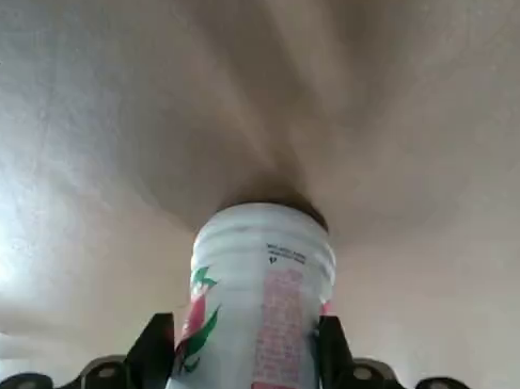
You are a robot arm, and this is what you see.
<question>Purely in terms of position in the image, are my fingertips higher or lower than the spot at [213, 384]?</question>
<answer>higher</answer>
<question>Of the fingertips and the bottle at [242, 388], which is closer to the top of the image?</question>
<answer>the fingertips</answer>
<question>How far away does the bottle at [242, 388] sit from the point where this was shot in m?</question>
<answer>0.120</answer>
